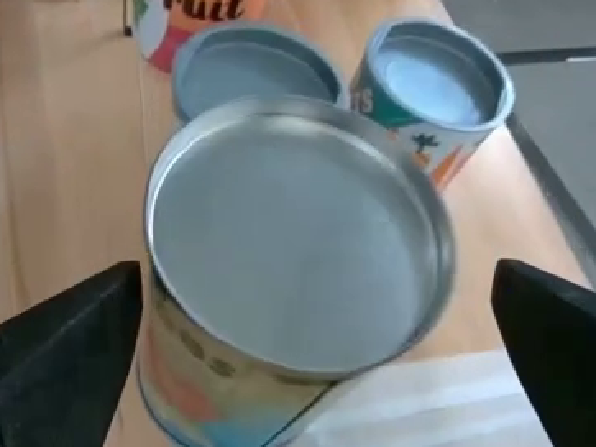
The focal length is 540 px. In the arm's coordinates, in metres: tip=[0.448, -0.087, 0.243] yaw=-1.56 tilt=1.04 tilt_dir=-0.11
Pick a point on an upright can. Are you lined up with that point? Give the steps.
Upright can: pixel (293, 268)
Where the gripper would land if lowered straight down: (331, 294)
Error right in the picture ≈ -0.009 m
Error up in the picture ≈ 0.002 m
Picture right, in the arm's axes = (cos(yaw), sin(yaw)) = (cos(-1.56), sin(-1.56)) = (0.011, -1.000)
Picture up, in the arm's axes = (-sin(yaw), cos(yaw)) = (1.000, 0.011)
Move = error right · picture right + error up · picture up = -0.009 · (0.011, -1.000) + 0.002 · (1.000, 0.011) = (0.002, 0.009) m
Goal = tip + move = (0.448, -0.087) + (0.002, 0.009) = (0.450, -0.078) m
Distance to move = √(0.002² + 0.009²) = 0.009 m
Lined up (within 0.02 m)? 0.009 < 0.02, so yes
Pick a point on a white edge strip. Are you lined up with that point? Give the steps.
White edge strip: pixel (417, 414)
Where the gripper would land if lowered straight down: (331, 294)
Error right in the picture ≈ 0.059 m
Error up in the picture ≈ 0.007 m (as if seen from straight overhead; perspective puts the point's pixel below the landing spot)
Picture right, in the arm's axes = (cos(yaw), sin(yaw)) = (cos(-1.56), sin(-1.56)) = (0.011, -1.000)
Picture up, in the arm's axes = (-sin(yaw), cos(yaw)) = (1.000, 0.011)
Move = error right · picture right + error up · picture up = 0.059 · (0.011, -1.000) + 0.007 · (1.000, 0.011) = (0.008, -0.059) m
Goal = tip + move = (0.448, -0.087) + (0.008, -0.059) = (0.456, -0.146) m
Distance to move = √(0.008² + (-0.059)²) = 0.060 m
Lined up (within 0.02 m)? 0.060 ≥ 0.02, so no
